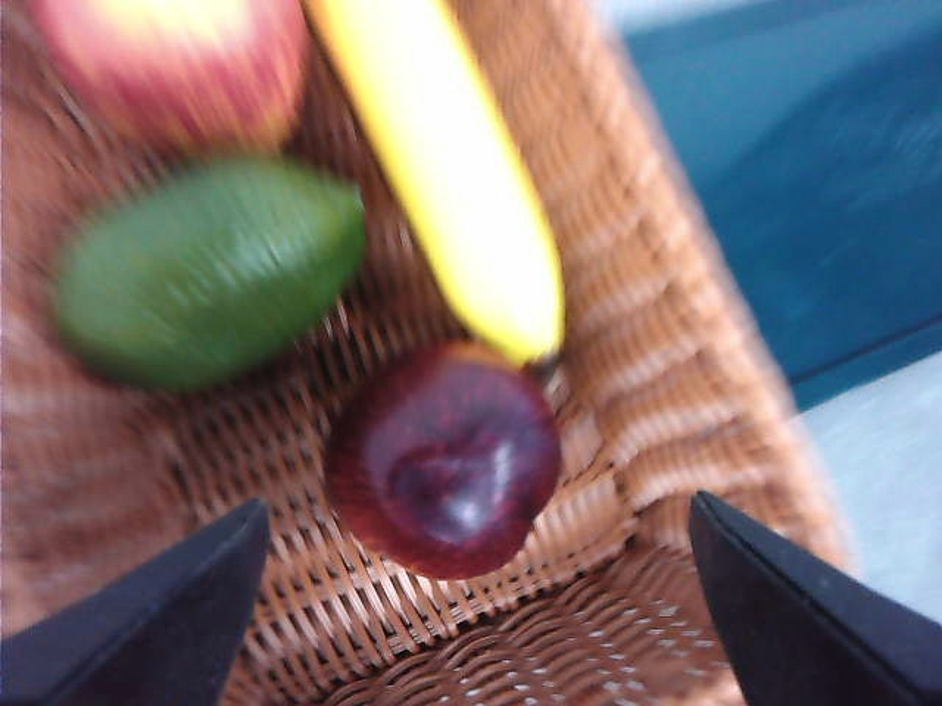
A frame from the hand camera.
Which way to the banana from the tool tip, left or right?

left

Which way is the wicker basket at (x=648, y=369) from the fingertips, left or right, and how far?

49 millimeters to the right

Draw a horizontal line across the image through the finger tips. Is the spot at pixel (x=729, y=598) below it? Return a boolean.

true

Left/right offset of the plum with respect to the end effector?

10 millimeters to the left

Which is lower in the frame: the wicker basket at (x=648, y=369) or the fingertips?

the fingertips

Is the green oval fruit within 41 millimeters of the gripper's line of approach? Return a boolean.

false

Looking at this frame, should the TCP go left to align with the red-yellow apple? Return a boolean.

true

